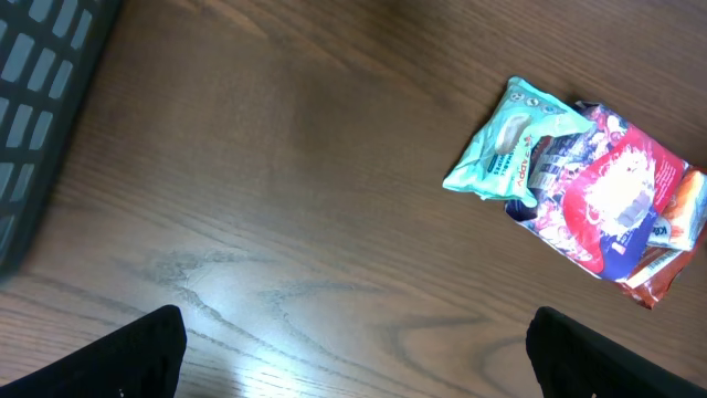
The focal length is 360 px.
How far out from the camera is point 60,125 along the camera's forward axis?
10.31 inches

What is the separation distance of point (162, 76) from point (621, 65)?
0.45 metres

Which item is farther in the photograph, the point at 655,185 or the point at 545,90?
the point at 545,90

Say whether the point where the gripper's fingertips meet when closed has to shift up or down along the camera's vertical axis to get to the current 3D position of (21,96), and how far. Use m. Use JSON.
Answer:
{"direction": "up", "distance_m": 0.094}

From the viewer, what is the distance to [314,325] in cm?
32.7

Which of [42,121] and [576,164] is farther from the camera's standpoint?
[576,164]

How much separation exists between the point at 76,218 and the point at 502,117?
0.37 metres

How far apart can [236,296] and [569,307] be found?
336 millimetres

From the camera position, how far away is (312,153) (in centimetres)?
32.2

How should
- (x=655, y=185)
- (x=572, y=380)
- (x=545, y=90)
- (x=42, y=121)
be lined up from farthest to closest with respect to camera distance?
(x=545, y=90) → (x=655, y=185) → (x=42, y=121) → (x=572, y=380)

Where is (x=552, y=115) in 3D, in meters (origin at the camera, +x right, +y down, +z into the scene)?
(0.169, -0.072, 0.305)

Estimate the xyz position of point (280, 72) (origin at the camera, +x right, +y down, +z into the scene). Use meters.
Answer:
(-0.067, -0.112, 0.315)

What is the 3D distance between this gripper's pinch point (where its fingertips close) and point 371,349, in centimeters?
26.6

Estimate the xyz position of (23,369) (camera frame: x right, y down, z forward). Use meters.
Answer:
(-0.266, 0.136, 0.285)

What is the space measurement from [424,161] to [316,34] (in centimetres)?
15.2

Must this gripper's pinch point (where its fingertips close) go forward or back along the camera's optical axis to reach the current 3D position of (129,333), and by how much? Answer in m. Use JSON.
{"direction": "back", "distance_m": 0.020}

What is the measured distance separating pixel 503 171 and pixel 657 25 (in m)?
0.27

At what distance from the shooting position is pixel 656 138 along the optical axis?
15.20 inches

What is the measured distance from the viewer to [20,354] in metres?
0.28

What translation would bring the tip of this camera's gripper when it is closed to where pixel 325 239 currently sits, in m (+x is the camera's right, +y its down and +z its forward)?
(-0.027, 0.002, 0.231)

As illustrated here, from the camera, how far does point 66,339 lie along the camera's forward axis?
0.952 feet

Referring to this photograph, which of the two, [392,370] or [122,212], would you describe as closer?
[122,212]

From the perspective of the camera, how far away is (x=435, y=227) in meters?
0.34

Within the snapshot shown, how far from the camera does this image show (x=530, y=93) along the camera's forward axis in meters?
0.32

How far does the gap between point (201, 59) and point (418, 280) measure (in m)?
0.28

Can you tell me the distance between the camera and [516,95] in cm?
32.3

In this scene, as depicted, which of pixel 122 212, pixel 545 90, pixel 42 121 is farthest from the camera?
pixel 545 90
